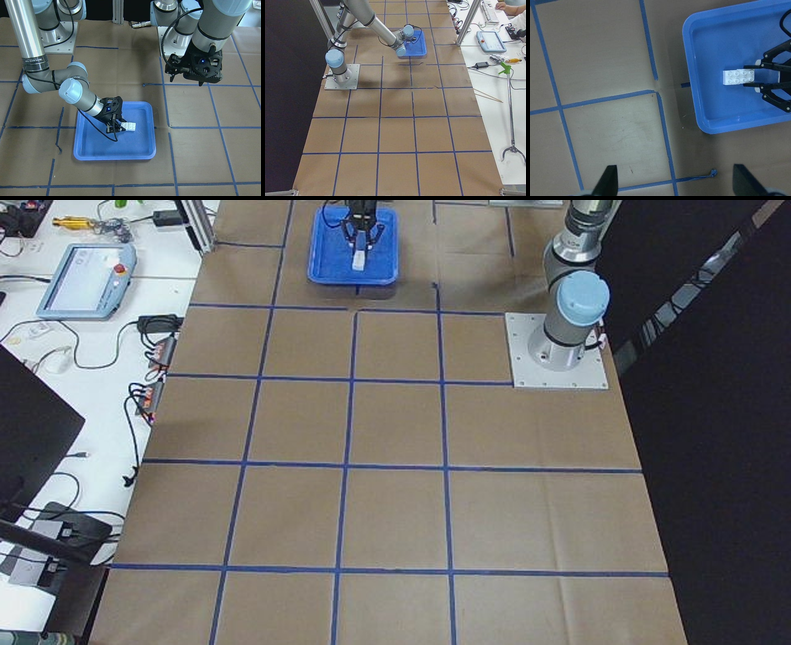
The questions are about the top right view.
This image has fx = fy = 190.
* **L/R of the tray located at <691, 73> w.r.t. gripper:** Right.
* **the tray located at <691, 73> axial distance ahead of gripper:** 26 cm.
